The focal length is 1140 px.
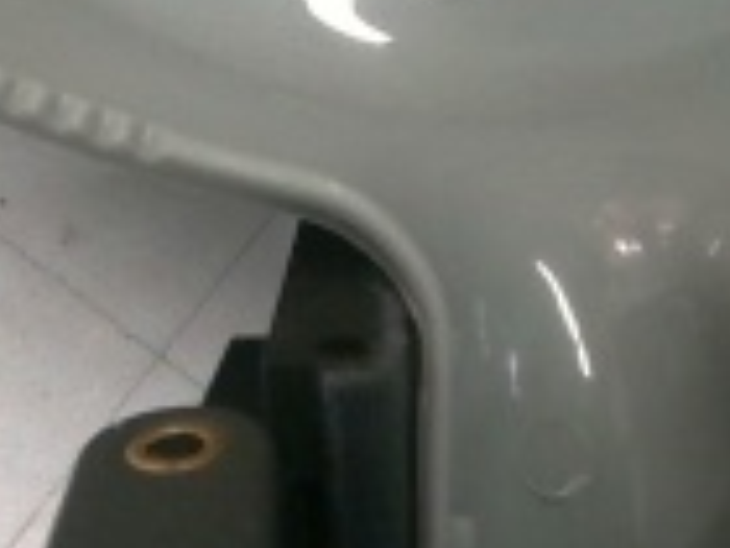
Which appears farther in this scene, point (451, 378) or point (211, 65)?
point (211, 65)

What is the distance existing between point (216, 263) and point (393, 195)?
34 mm

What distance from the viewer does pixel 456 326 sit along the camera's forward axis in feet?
0.282

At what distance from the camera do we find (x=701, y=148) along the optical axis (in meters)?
0.104

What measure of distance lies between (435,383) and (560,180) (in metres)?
0.026

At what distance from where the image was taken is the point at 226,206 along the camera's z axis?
12.1 centimetres

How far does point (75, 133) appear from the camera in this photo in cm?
7.9

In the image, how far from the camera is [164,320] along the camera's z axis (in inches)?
4.61

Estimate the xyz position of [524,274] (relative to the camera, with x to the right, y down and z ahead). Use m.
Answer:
(0.013, 0.000, 0.089)

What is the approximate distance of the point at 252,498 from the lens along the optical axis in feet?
0.216

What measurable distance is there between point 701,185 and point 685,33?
30 millimetres

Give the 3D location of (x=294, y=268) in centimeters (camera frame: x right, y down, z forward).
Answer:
(-0.5, 0.0, 8.9)

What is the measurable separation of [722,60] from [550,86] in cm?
1.9

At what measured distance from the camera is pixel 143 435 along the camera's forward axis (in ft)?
0.238

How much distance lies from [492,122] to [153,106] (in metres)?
0.037

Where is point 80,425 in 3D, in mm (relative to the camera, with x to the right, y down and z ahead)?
(-27, 15, 114)

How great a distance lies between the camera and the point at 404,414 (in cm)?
7.5

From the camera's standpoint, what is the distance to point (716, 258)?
0.290ft

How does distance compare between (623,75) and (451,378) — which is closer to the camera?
(451,378)

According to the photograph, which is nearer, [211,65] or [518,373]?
[518,373]
